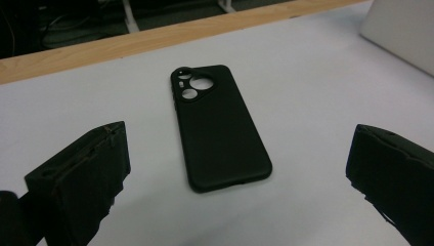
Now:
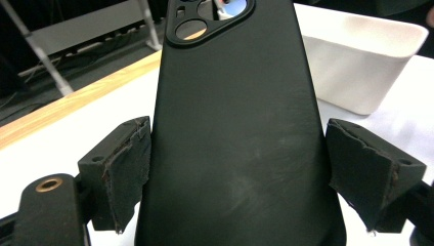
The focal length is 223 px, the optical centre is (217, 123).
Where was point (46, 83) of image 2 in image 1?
[117, 16]
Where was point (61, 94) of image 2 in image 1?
[127, 30]
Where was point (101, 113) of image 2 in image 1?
[224, 49]
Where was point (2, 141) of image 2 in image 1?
[121, 50]
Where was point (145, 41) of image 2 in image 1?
[218, 0]
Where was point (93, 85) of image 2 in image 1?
[205, 21]
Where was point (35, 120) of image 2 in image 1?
[149, 38]
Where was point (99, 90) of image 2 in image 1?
[212, 28]
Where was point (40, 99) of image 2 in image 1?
[108, 30]
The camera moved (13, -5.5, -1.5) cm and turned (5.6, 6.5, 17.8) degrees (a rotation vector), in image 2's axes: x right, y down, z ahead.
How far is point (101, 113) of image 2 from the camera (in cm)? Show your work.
Same point in image 1: (224, 49)
Lens distortion: small
Without the rotation = (224, 49) rotated by (-5.6, -6.5, -17.8) degrees = (180, 77)
Disparity in x = 180 - 101 = 79 px
Pixels from centre = 180 - 217 = -37 px
Depth = (focal length · move right - pixels from centre · move ahead) / disparity = (223 · 13 - (-37) · (-1.5)) / 79 = (2899 - 55.5) / 79 = 2843.5 / 79 = 36.0 cm
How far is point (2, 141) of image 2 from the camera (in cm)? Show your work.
Same point in image 1: (121, 50)
Lens distortion: small
Without the rotation = (121, 50) rotated by (-5.6, -6.5, -17.8) degrees = (77, 107)
Disparity in x = 77 - 2 = 75 px
Pixels from centre = 77 - 217 = -140 px
Depth = (focal length · move right - pixels from centre · move ahead) / disparity = (223 · 13 - (-140) · (-1.5)) / 75 = (2899 - 210) / 75 = 2689 / 75 = 35.9 cm
